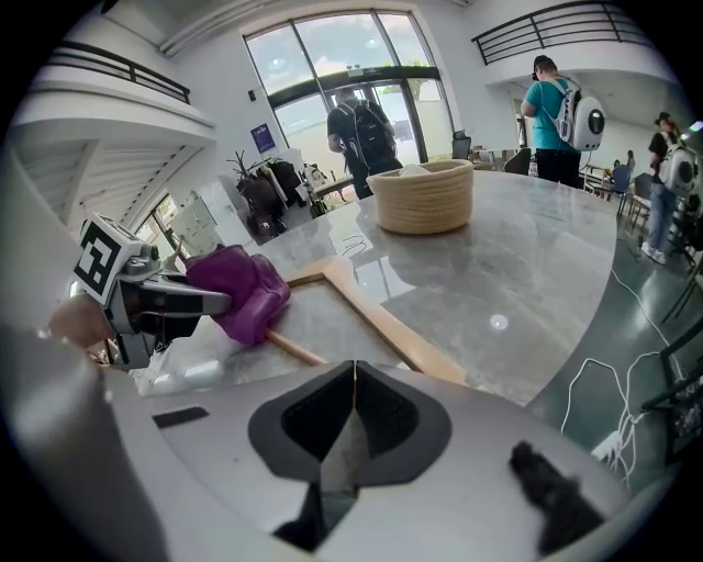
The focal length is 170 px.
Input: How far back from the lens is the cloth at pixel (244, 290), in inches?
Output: Roughly 7.2 in.
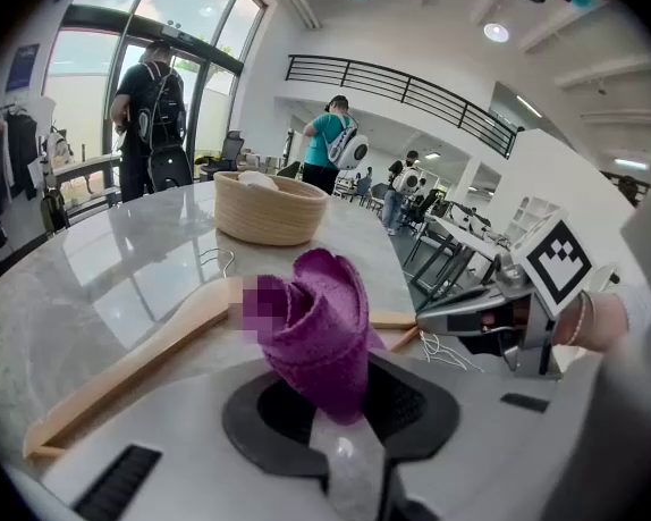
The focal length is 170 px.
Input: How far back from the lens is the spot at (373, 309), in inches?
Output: Roughly 8.3 in.
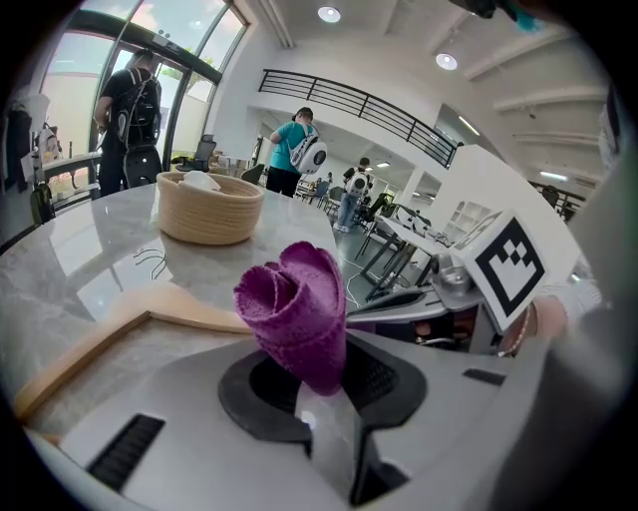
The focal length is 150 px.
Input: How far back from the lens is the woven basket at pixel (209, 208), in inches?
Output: Roughly 7.1 in.
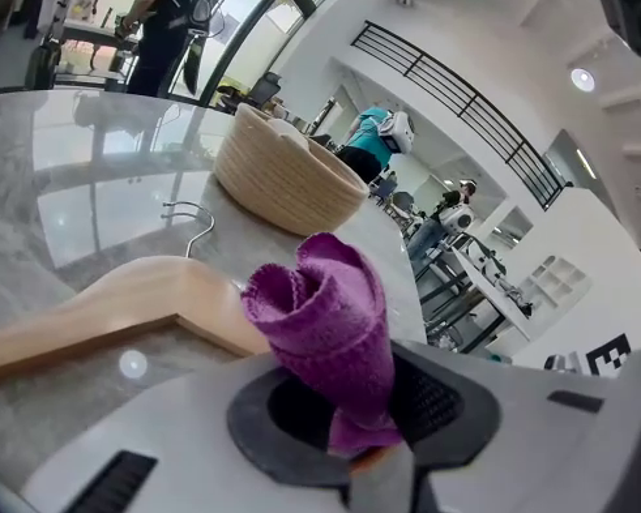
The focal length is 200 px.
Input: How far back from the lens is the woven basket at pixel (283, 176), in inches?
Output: Roughly 7.5 in.
